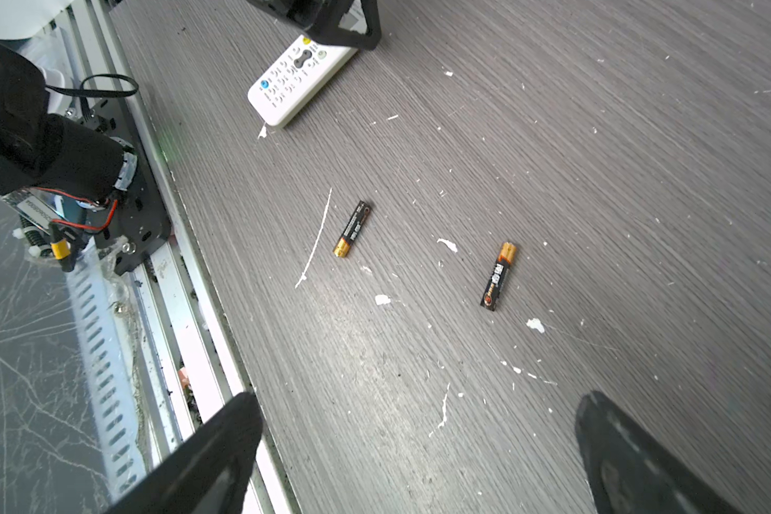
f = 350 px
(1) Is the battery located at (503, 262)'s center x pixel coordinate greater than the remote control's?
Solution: yes
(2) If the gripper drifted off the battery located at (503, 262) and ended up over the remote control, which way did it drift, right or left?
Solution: left
